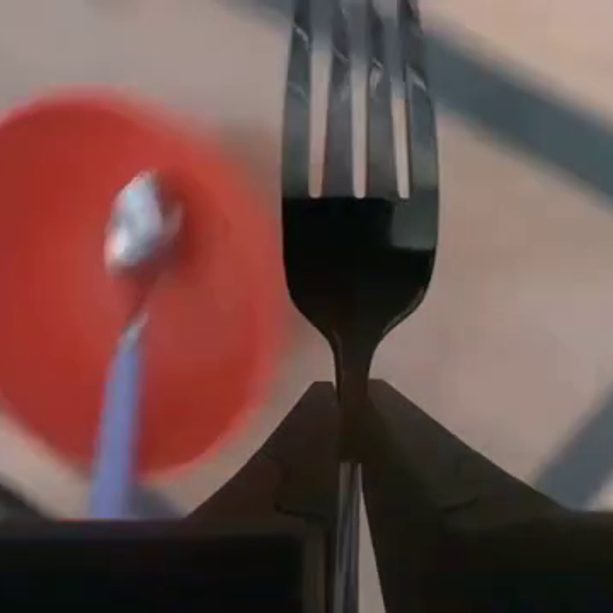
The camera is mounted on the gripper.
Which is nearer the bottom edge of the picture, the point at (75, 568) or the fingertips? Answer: the point at (75, 568)
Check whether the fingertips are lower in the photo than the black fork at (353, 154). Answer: yes
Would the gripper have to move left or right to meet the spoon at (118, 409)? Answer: left
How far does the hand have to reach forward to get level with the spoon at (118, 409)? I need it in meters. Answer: 0.095 m
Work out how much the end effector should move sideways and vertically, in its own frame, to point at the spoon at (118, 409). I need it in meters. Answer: left: 0.082 m / down: 0.058 m
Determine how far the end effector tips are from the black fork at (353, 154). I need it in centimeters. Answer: 4.7 cm
